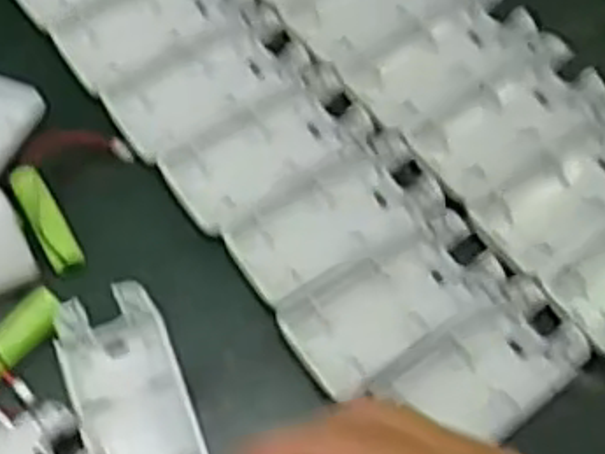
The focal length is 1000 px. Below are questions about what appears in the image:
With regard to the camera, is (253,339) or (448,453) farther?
(253,339)

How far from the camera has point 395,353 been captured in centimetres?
42.1

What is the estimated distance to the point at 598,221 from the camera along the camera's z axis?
0.452 m

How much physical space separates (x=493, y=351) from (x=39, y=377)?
19.3cm

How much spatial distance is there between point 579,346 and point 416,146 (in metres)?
0.113

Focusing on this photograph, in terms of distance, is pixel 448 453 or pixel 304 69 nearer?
pixel 448 453

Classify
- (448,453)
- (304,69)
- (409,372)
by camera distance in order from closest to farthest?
(448,453) < (409,372) < (304,69)

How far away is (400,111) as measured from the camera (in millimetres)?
464

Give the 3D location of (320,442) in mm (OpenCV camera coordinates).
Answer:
(5, 67, 310)

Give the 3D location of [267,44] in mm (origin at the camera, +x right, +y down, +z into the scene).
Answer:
(-17, -86, 479)

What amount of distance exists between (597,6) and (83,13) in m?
0.250

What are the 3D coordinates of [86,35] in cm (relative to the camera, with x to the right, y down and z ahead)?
(-10.6, -9.4, 49.0)

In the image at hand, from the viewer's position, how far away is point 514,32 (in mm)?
487

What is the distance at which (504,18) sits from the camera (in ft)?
1.606

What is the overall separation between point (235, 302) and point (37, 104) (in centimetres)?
13.1

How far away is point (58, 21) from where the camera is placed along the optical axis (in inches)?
19.21

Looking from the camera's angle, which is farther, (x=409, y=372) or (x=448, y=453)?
(x=409, y=372)

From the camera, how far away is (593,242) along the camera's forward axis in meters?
0.447

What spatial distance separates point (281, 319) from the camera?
1.387ft

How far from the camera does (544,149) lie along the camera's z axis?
0.464 m

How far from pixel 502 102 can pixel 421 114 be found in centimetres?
4.1

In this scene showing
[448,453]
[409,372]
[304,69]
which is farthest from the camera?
[304,69]
